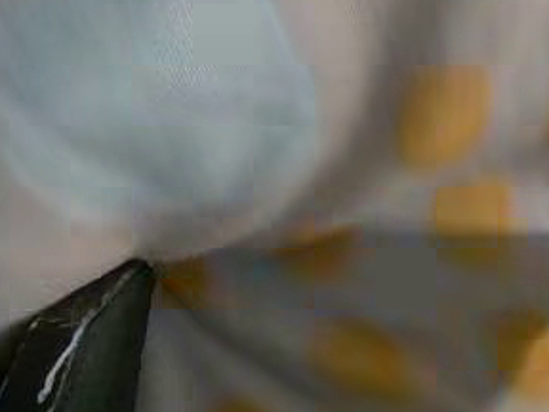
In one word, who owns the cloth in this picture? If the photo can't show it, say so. Unknown
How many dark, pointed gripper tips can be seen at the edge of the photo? There is one dark, pointed tip in view.
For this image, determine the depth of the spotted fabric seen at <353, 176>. 10.1 centimetres, roughly.
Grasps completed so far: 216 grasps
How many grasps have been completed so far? So far, 216 grasps have been completed.
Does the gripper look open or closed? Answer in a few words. It looks closed.
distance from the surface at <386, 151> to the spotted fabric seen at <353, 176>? About 0.5 centimetres.
